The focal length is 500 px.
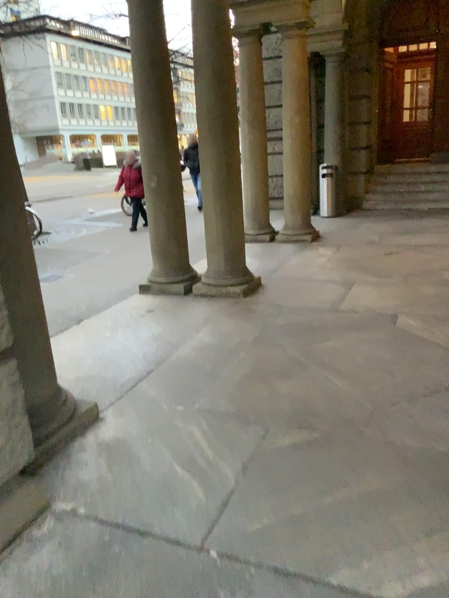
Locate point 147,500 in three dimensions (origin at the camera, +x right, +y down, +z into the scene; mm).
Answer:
(-332, 905, 2164)

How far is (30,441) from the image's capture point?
2.25 meters

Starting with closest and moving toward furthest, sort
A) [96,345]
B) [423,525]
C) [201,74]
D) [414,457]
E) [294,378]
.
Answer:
[423,525]
[414,457]
[294,378]
[96,345]
[201,74]

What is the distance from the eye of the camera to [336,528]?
1.94 meters

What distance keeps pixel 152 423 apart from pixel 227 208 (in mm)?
2670

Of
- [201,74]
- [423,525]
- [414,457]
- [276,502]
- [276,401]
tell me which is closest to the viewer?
[423,525]

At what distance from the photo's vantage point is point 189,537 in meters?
1.95

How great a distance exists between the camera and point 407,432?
2533 millimetres

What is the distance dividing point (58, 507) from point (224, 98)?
3.83 metres

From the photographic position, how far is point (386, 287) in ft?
16.1

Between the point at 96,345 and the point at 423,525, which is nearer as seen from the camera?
the point at 423,525

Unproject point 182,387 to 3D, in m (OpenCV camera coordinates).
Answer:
(-0.26, 0.61, 3.19)

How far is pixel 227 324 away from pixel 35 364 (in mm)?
1975

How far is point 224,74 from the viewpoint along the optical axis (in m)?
4.64

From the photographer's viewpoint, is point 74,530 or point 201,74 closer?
point 74,530

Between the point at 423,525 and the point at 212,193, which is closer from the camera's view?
the point at 423,525

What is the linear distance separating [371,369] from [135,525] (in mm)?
1865

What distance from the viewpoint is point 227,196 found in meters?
4.87

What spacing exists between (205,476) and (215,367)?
124 centimetres

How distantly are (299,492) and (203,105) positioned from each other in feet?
12.4

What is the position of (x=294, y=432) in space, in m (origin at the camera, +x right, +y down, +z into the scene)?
(0.37, 0.73, 2.60)

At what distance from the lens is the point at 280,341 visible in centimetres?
385

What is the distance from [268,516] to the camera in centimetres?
203
